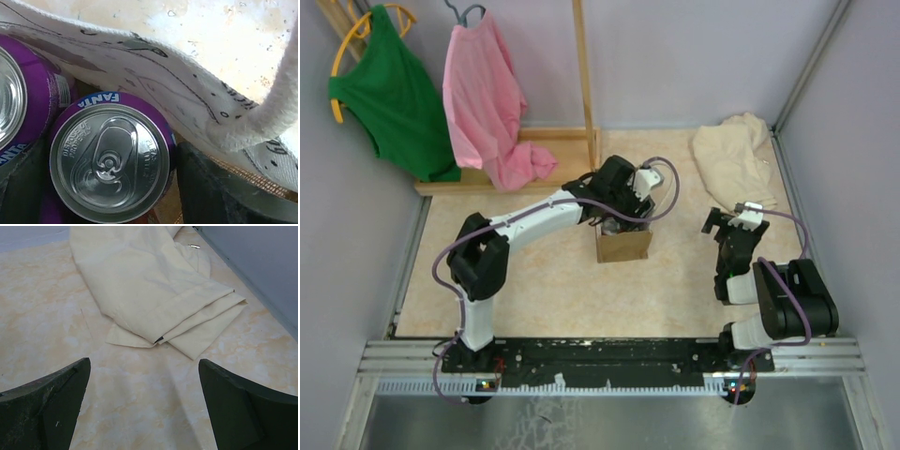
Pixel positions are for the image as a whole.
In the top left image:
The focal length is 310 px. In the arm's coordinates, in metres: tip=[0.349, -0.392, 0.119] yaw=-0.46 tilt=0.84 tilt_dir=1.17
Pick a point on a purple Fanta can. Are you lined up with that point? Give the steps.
Purple Fanta can: at (109, 156)
Where the gripper would land if it went straight down: (113, 149)
Error right in the image ≈ 0.000 m
Error up in the image ≈ 0.001 m
Image right, in the arm's axes = (cos(yaw), sin(yaw)) = (cos(-0.46), sin(-0.46)) = (0.896, -0.444)
Image up, in the arm's axes = (-sin(yaw), cos(yaw)) = (0.444, 0.896)
Move = error right × image right + error up × image up = 0.000 × (0.896, -0.444) + 0.001 × (0.444, 0.896) = (0.000, 0.001) m
Target = tip + move = (0.349, -0.392) + (0.000, 0.001) = (0.349, -0.391) m
Length of the move = √(0.000² + 0.001²) = 0.001 m
Lined up (within 0.02 m)? 0.001 < 0.02, so yes
